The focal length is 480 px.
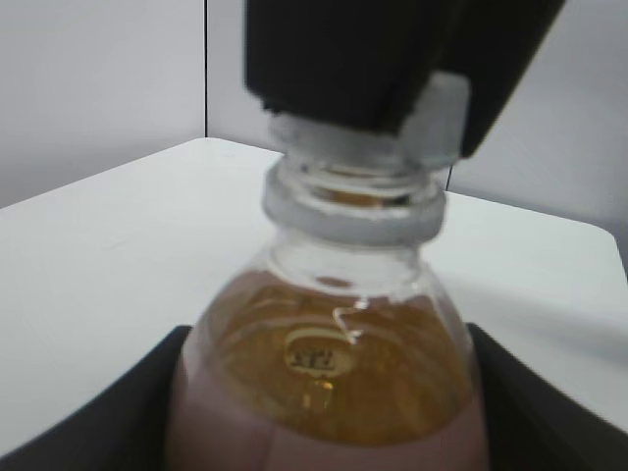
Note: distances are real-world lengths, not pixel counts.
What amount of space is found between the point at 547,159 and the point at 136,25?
52.5 centimetres

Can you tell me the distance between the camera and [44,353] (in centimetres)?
30.3

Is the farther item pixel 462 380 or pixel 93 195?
pixel 93 195

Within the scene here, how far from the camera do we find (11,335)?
0.314 meters

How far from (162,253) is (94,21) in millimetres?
319

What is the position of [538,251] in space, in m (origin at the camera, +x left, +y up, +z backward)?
(-0.219, -0.031, -0.476)

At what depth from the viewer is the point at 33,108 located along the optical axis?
0.533 metres

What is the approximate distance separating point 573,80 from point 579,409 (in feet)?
1.739

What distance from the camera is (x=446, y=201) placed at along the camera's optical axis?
1.734 feet

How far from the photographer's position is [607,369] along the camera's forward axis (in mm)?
328

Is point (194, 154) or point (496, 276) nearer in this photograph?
point (496, 276)

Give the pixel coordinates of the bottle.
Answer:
(325,378)

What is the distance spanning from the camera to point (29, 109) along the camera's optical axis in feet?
1.740

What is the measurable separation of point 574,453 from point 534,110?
54.7 cm

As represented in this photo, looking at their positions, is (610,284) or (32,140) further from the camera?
(32,140)

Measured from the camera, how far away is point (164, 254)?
0.423m

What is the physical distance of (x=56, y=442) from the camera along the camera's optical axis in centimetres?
7.4

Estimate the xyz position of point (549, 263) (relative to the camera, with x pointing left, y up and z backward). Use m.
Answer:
(-0.220, -0.041, -0.455)
